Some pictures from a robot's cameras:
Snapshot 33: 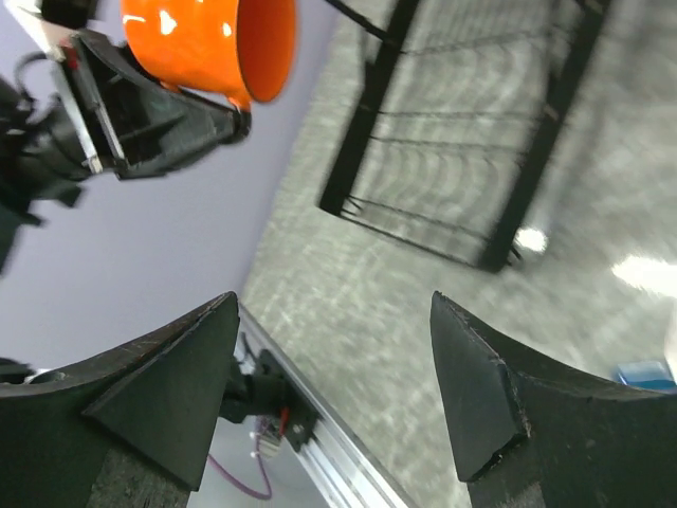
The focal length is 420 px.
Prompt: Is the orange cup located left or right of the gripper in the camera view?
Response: left

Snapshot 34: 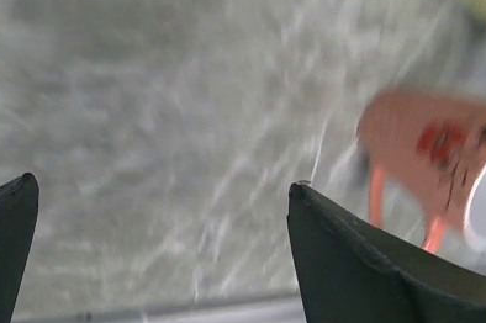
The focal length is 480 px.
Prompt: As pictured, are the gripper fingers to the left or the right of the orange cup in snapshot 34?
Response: left

